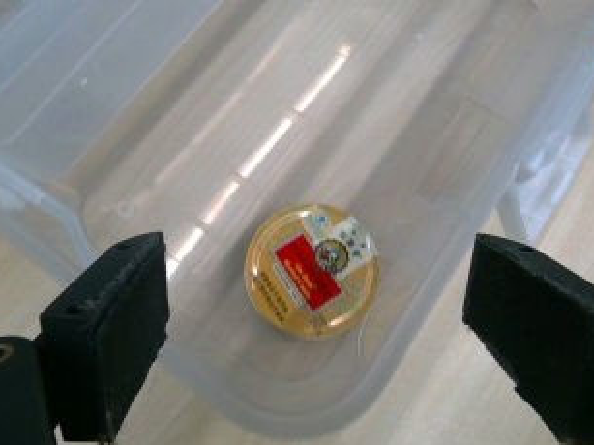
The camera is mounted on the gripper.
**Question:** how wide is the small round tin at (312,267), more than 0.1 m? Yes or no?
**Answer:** No.

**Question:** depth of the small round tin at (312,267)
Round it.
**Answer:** Roughly 0.22 m.

